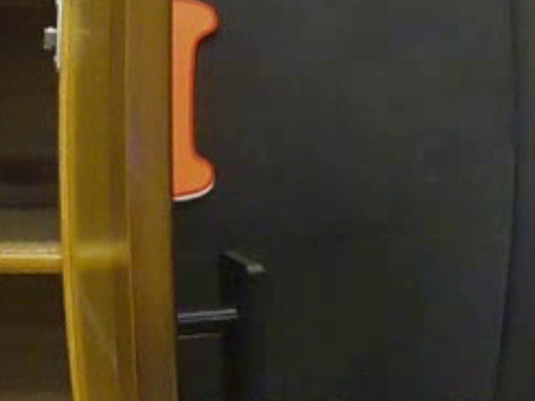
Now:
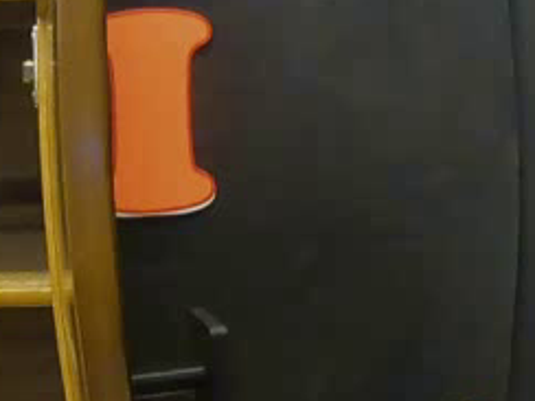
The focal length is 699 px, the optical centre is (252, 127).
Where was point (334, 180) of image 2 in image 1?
[332, 174]
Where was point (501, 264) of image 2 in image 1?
[492, 262]
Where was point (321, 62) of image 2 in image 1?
[324, 56]
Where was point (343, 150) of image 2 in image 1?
[342, 144]
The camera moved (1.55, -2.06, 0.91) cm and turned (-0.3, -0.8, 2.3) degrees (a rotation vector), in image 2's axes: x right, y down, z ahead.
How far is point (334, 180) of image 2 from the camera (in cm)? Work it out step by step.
In image 1: (332, 174)
Lens distortion: too large to triangulate
Estimated depth ≈ 100.5 cm
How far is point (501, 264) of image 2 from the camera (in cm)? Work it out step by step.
In image 1: (492, 262)
Lens distortion: too large to triangulate
Estimated depth ≈ 101.1 cm
